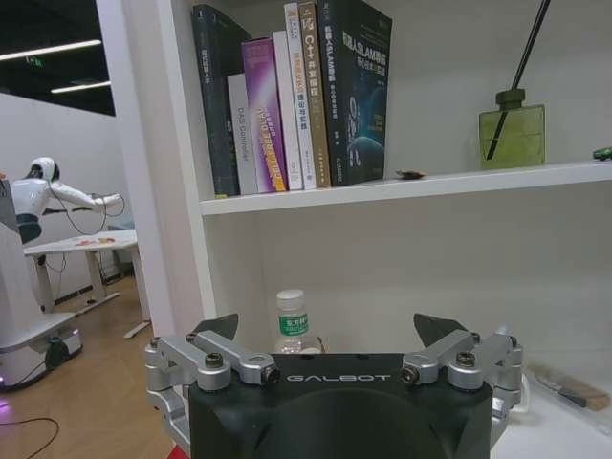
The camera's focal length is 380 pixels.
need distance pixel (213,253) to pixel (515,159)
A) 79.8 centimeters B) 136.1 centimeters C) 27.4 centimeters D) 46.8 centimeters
D
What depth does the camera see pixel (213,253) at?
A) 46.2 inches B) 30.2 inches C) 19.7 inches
C
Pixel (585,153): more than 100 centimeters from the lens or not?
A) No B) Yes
A
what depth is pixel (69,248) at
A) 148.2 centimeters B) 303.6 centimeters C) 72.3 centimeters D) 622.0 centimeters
B
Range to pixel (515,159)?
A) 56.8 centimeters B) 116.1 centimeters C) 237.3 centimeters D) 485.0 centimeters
A
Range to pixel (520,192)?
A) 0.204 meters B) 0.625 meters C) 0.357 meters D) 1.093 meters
B
